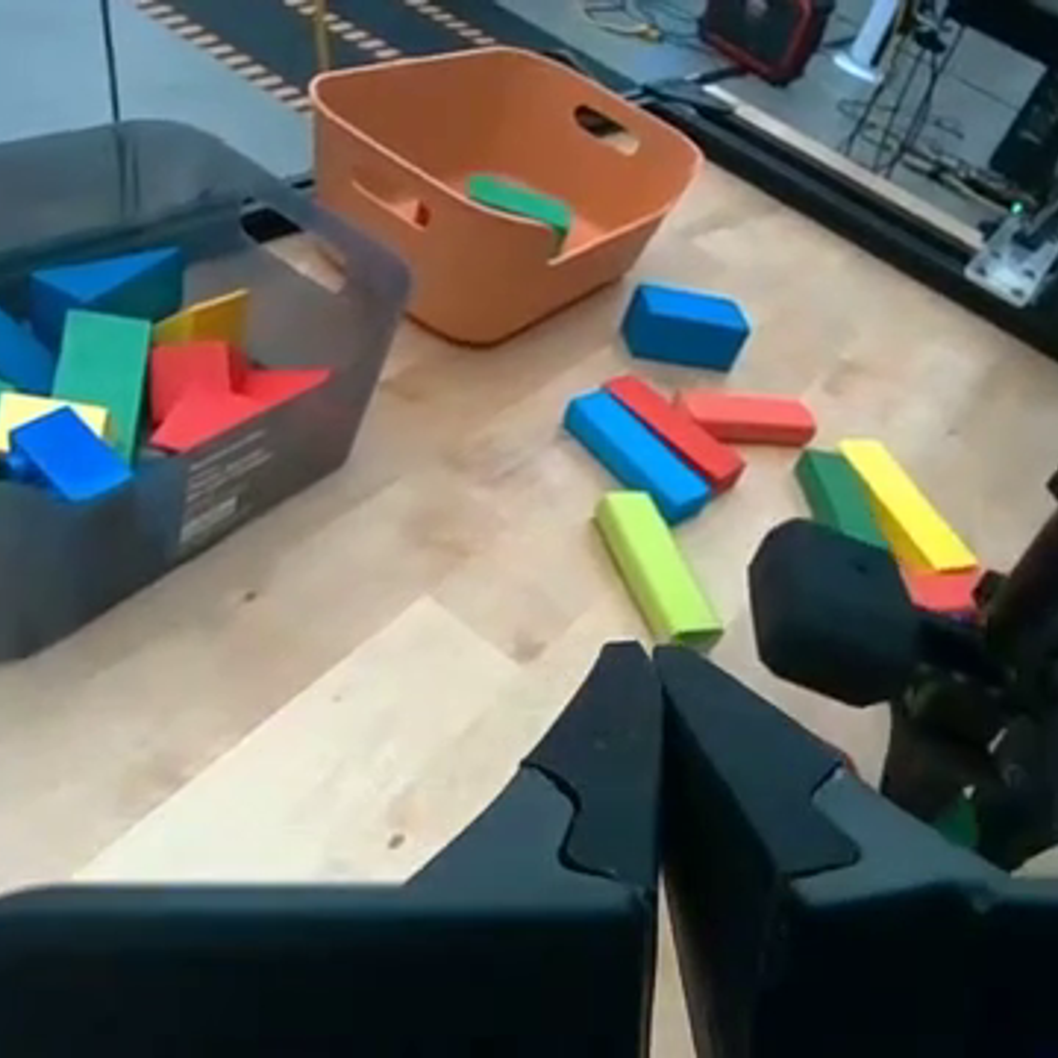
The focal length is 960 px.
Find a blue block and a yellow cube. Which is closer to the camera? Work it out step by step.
Blue block: pixel (648, 468), depth ≈ 42.5 cm
Yellow cube: pixel (22, 407), depth ≈ 30.7 cm
Depths: 30.7 < 42.5
Closer to the camera: yellow cube
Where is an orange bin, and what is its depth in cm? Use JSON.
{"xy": [439, 119], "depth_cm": 53.1}
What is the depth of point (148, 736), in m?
0.28
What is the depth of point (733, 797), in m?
0.07
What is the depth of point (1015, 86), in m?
3.45
